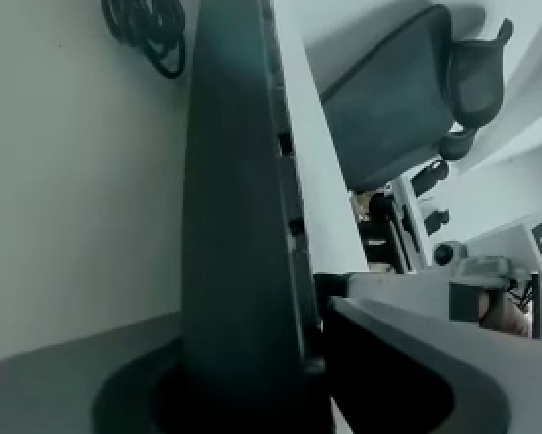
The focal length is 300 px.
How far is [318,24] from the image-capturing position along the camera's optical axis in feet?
1.514

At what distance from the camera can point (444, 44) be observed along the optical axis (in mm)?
484

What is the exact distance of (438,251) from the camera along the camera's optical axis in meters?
0.230

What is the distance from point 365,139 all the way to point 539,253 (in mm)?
654

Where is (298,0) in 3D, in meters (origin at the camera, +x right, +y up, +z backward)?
(0.039, 0.342, -0.394)

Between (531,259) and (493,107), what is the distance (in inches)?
30.75

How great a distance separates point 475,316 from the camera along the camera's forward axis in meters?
0.144

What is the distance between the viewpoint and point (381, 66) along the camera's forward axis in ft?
1.690

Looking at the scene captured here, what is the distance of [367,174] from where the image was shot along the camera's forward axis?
964 millimetres

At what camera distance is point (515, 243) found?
0.167 metres

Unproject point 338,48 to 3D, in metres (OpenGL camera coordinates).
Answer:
(0.138, 0.352, -0.547)

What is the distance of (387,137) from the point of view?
2.524 feet

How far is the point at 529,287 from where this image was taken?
0.508 feet

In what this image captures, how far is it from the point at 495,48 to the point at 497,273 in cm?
57.1

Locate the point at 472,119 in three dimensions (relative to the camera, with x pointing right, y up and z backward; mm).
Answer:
(594, 270, -730)

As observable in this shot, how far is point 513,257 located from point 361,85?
494 millimetres
